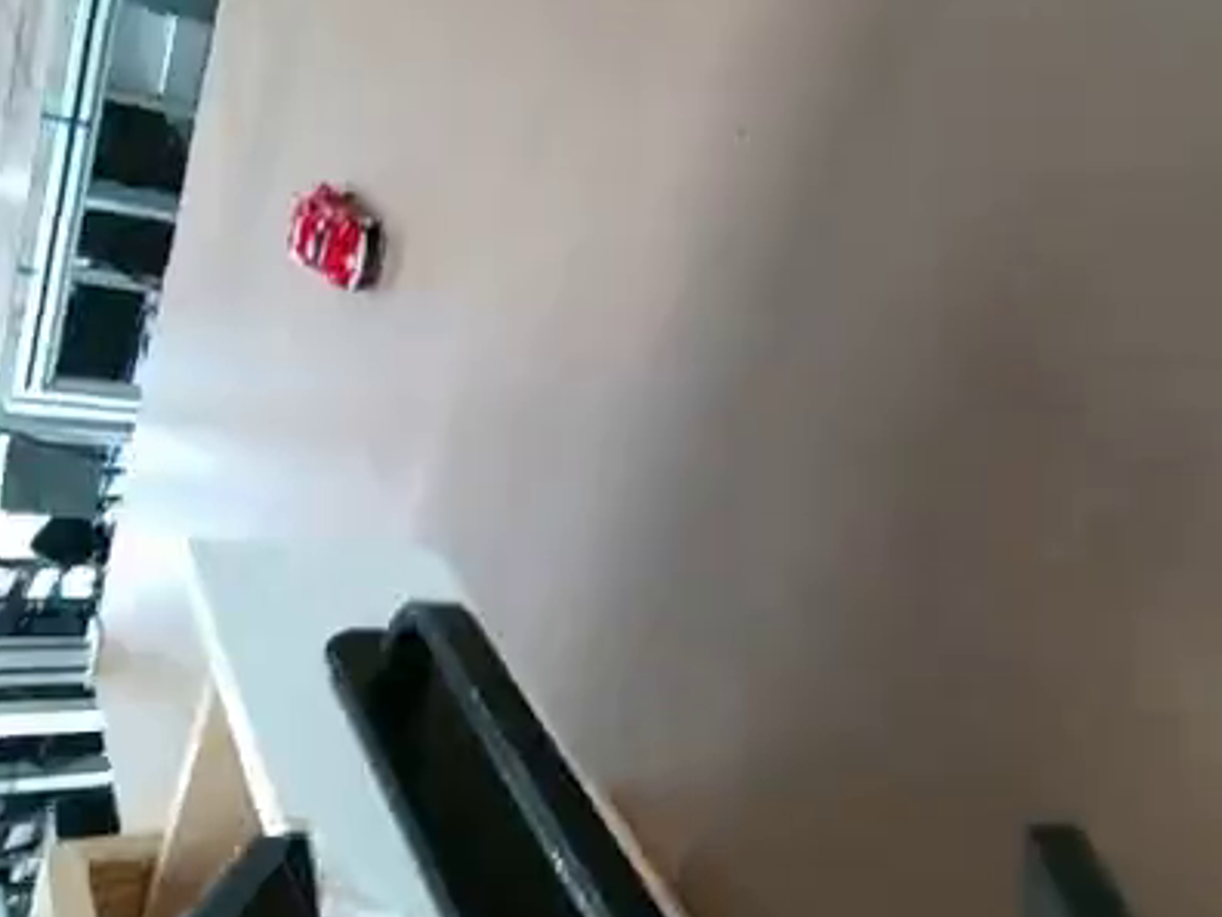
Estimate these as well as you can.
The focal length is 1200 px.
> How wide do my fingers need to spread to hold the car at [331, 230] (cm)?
It measures about 6.3 cm.
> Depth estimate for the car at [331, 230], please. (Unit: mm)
Maybe 772 mm.
